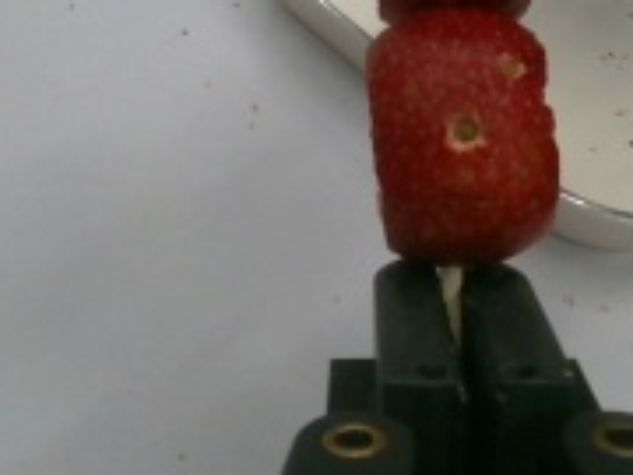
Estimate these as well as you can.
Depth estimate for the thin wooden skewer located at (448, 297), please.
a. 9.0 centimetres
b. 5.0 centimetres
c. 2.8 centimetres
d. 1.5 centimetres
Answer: a
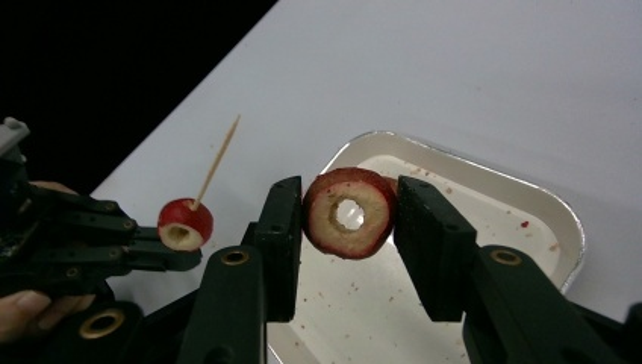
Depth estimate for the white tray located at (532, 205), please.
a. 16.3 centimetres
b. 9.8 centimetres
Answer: a
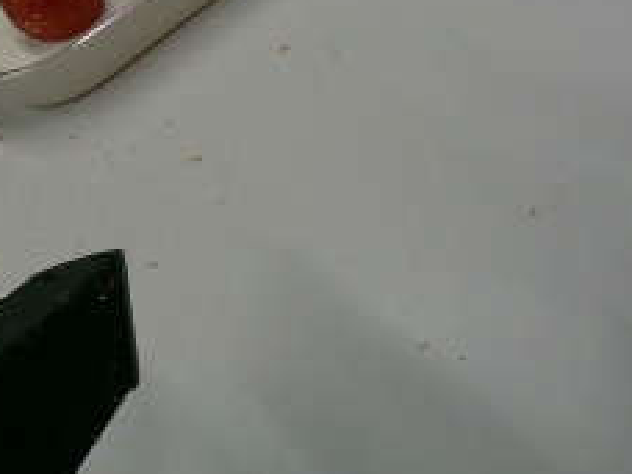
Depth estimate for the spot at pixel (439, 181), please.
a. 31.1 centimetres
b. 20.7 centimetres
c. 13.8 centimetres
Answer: c
